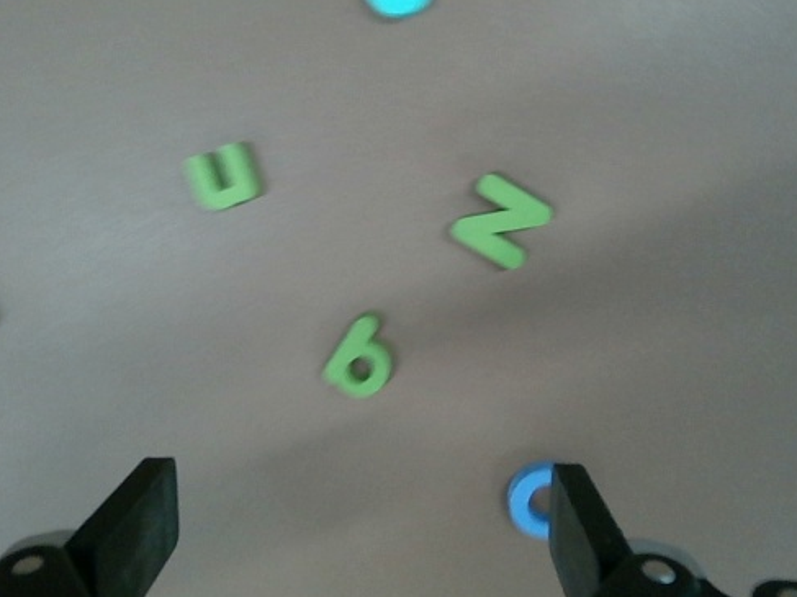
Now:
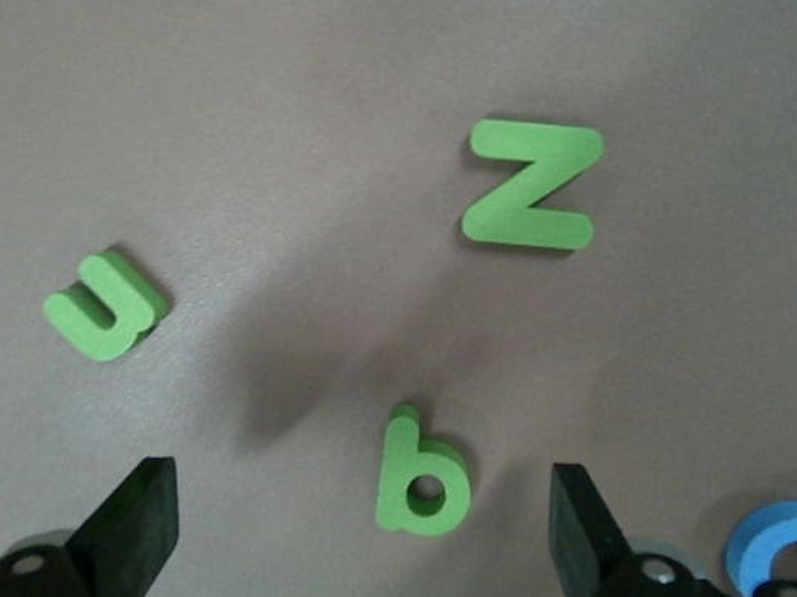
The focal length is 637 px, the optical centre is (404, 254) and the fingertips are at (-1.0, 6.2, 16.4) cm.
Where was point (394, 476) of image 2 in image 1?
[345, 353]
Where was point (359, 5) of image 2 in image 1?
[458, 73]
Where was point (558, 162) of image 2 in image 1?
[521, 216]
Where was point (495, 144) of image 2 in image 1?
[491, 190]
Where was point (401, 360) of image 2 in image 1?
[379, 288]
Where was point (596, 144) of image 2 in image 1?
[546, 216]
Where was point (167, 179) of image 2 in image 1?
[293, 117]
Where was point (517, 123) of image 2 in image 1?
[510, 184]
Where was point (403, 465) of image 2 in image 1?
[353, 348]
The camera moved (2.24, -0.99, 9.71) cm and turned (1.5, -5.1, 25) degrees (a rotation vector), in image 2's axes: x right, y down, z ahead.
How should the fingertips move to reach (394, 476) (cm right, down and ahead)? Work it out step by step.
Match in image 1: (345, 353)
Lens distortion: small
With the camera's turn undone = (345, 353) rotated by (-1.5, 5.1, -25) degrees = (451, 373)
Shift in y = 373 − 476 = -103 px
Pixels from centre = 373 − 254 = 119 px
Depth = (focal length × move down − pixels from centre × move ahead) ÷ shift = (637 × (-0.99) − 119 × 9.71) ÷ (-103) = (-630.63 − 1155.49) ÷ (-103) = -1786.12 ÷ (-103) = 17.3 cm
Right of the camera = (x − centre x) × depth ÷ focal length = (394 − 404) × 17.3 ÷ 637 = -0.3 cm
Down from the camera = (y − centre y) × depth ÷ focal length = (476 − 254) × 17.3 ÷ 637 = 6.0 cm
From the fingertips = (right, down, depth) − fingertips = (-0.3, 6.0, 17.3) − (-1.0, 6.2, 16.4) = (0.7, -0.2, 0.9) cm
Between the fingers? maybe
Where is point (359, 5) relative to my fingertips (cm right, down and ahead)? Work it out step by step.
Match in image 1: (458, 73)
Lens distortion: small
With the camera's turn undone = (458, 73) rotated by (-1.5, 5.1, -25) degrees = (435, 71)
Shift in x = 435 − 359 = 76 px
Pixels from centre = 435 − 404 = 31 px
Depth = (focal length × move right − pixels from centre × move ahead) ÷ shift = (637 × 2.24 − 31 × 9.71) ÷ 76 = (1426.88 − 301.01) ÷ 76 = 1125.87 ÷ 76 = 14.8 cm
Right of the camera = (x − centre x) × depth ÷ focal length = (359 − 404) × 14.8 ÷ 637 = -1.0 cm
Down from the camera = (y − centre y) × depth ÷ focal length = (5 − 254) × 14.8 ÷ 637 = -5.8 cm
From the fingertips = (right, down, depth) − fingertips = (-1.0, -5.8, 14.8) − (-1.0, 6.2, 16.4) = (0.0, -12.0, -1.6) cm
Between the fingers? no
